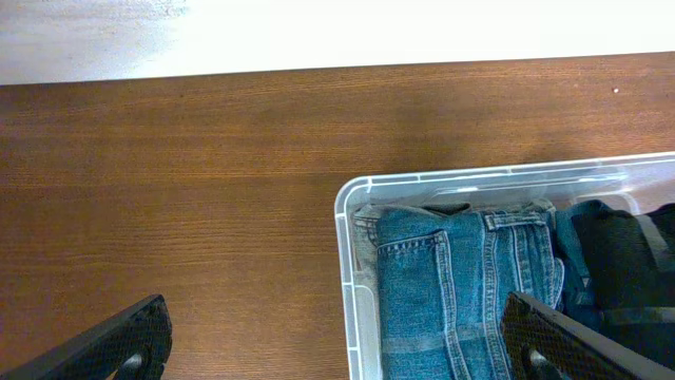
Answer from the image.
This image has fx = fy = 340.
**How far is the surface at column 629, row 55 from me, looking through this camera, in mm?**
It's roughly 478 millimeters from the lens.

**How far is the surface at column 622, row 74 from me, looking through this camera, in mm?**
It's roughly 471 millimeters from the lens.

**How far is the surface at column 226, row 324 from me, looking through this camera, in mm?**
It's roughly 405 millimeters from the lens.

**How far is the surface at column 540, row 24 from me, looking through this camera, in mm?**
It's roughly 408 millimeters from the lens.

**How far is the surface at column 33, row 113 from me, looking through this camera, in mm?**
It's roughly 464 millimeters from the lens.

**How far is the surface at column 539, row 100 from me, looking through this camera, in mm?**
It's roughly 463 millimeters from the lens.

